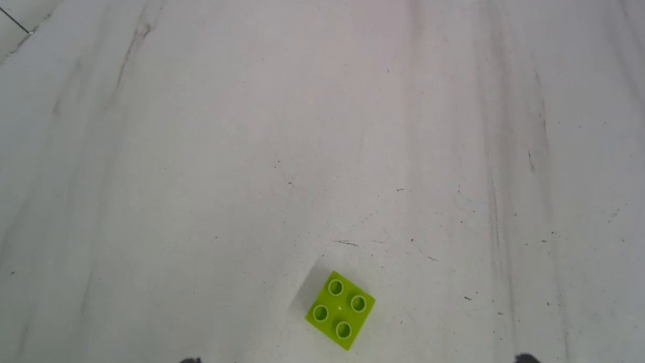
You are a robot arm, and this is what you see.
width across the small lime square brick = 3.0 centimetres
